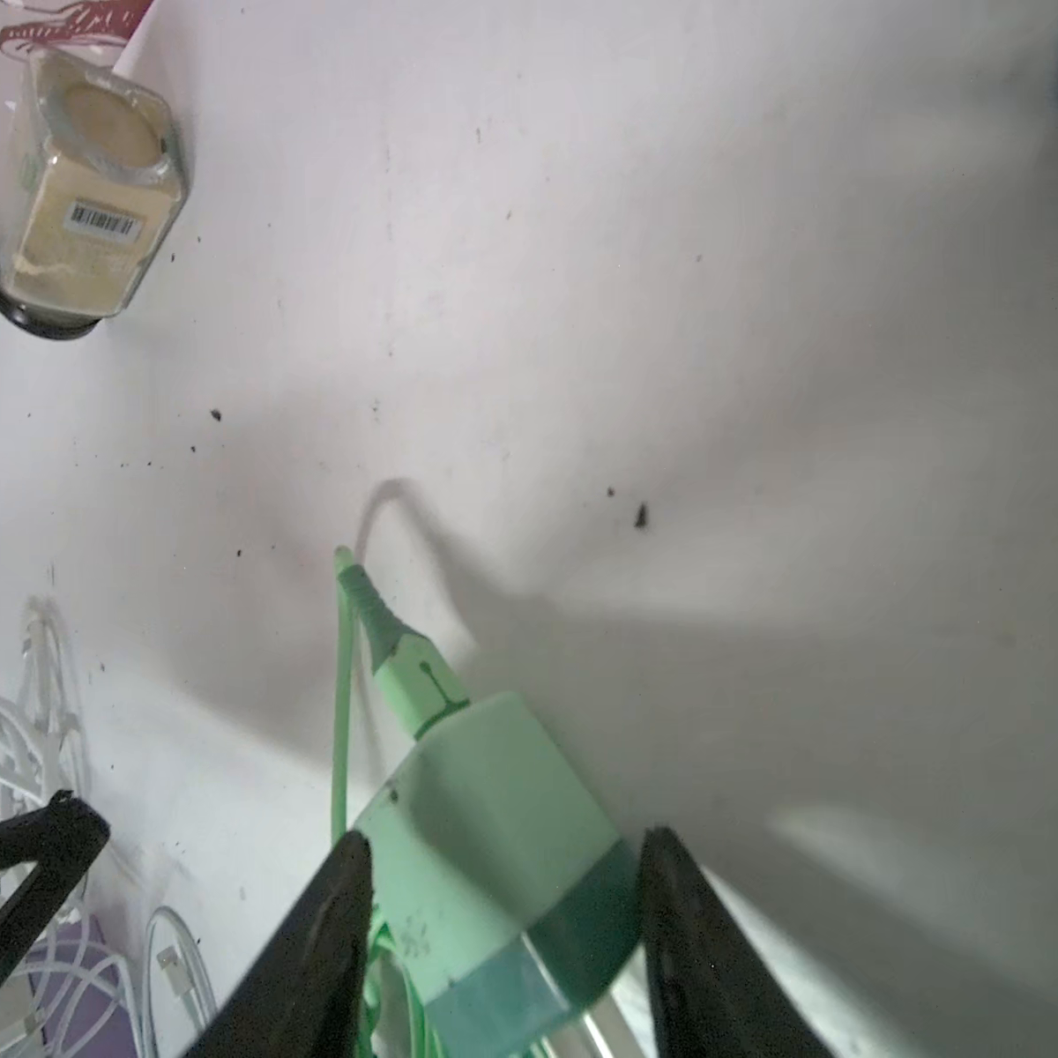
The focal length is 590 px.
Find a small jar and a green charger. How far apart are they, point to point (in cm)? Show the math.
Small jar: at (93, 182), depth ≈ 19.6 cm
Green charger: at (505, 868), depth ≈ 9.4 cm
Offset in the image plane ≈ 20.8 cm
Depth offset = 19.6 − 9.4 = 10.2 cm
Distance = √(offset in the image plane² + depth offset²) = √(20.8² + 10.2²) = 23.2 cm
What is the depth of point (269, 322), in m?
0.18
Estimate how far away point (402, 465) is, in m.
0.14
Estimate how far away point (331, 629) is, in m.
0.17
